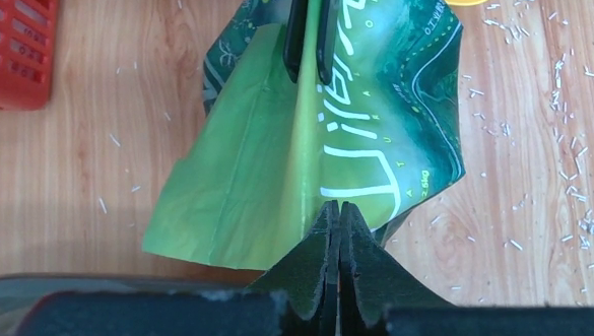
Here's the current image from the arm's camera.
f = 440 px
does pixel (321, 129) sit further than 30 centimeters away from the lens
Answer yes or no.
No
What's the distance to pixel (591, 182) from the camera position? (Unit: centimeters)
31.9 centimeters
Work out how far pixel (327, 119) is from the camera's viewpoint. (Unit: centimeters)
18.2 centimeters
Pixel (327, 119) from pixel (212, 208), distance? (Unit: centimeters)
6.3 centimeters
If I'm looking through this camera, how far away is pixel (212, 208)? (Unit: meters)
0.195 meters
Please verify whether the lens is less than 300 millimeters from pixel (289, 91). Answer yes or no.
Yes
